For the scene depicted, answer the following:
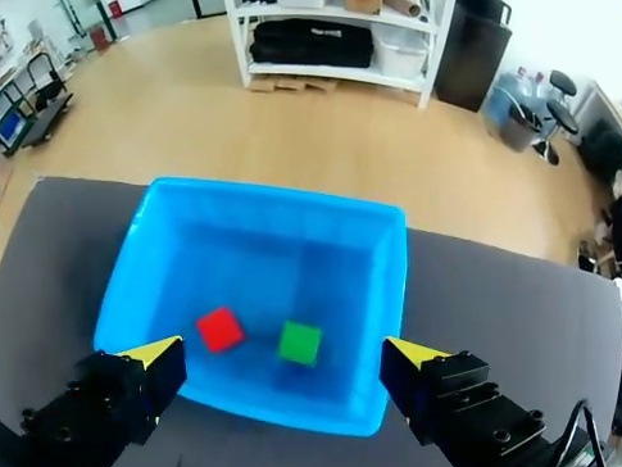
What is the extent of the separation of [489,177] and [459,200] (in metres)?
0.306

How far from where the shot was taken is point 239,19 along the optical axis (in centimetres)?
113.0

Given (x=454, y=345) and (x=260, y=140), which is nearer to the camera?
(x=454, y=345)

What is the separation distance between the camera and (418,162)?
123.9cm

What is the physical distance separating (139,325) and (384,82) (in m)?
1.609

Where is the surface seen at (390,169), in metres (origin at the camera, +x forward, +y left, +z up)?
(1.213, -0.373, 0.298)

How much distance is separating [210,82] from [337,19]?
94.4cm

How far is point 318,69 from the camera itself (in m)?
1.364

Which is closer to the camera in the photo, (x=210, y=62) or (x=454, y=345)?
(x=454, y=345)

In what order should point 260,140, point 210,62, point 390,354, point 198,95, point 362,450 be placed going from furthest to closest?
point 210,62 > point 198,95 > point 260,140 > point 362,450 > point 390,354

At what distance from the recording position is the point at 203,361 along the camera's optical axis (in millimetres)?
217

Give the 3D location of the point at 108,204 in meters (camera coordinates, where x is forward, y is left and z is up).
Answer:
(0.305, 0.284, 0.045)

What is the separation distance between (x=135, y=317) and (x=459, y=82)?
1.857 metres

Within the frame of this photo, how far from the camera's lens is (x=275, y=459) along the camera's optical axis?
17.9cm

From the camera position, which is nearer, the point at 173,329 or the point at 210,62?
the point at 173,329

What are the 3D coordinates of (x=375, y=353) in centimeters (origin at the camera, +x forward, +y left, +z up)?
(18.3, -4.8, -8.8)

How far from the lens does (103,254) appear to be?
27.1cm

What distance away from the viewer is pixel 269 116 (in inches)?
54.41

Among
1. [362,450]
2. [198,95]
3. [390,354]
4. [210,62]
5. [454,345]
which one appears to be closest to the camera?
[390,354]

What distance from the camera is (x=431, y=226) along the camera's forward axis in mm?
1087

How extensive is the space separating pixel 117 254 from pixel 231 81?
1.686 metres

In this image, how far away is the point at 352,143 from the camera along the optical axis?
4.216 ft

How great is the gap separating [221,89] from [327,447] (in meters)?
1.852
